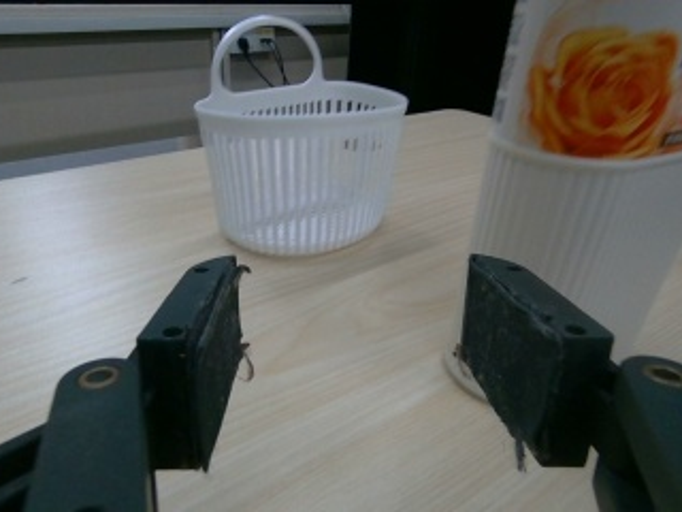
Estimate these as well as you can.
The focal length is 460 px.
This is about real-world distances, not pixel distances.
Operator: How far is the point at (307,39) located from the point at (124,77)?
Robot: 1.412 metres or so.
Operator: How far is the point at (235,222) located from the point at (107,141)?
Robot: 1.469 metres or so.
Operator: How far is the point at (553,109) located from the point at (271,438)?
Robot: 0.162 metres or so.
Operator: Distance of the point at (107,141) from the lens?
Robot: 1.536 metres.
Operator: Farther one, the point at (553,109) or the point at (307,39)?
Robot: The point at (307,39).
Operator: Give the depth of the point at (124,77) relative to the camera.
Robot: 1.483 metres from the camera.
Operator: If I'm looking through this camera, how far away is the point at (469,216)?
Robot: Around 0.405 metres.
